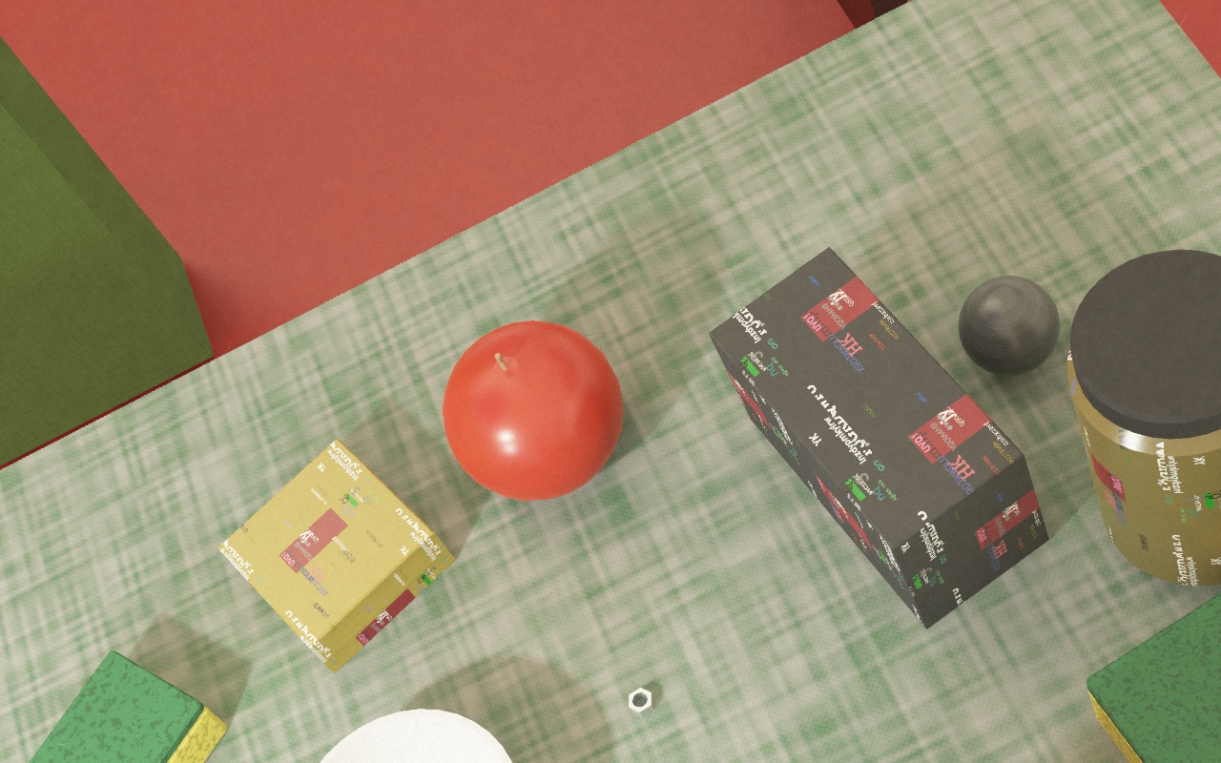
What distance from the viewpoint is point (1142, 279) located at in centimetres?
80.3

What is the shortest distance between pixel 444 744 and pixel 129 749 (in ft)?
0.471

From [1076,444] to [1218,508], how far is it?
114mm

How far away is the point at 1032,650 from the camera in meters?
0.885

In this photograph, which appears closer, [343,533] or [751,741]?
[751,741]

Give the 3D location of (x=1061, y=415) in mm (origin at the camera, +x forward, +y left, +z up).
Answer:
(936, -191, -14)

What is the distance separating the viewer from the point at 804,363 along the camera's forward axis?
2.947 ft

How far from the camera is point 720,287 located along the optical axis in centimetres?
102.3

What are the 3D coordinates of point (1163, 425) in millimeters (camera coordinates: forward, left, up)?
(775, -194, -16)

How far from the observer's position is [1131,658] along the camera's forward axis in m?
0.834

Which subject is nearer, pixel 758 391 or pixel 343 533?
pixel 758 391

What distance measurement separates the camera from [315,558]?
3.206ft

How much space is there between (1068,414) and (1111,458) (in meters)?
0.126

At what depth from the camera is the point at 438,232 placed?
2091 millimetres

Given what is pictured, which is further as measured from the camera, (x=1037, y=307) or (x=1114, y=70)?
(x=1114, y=70)

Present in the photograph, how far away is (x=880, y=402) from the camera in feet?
2.880

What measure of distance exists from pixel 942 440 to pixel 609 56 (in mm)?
1331

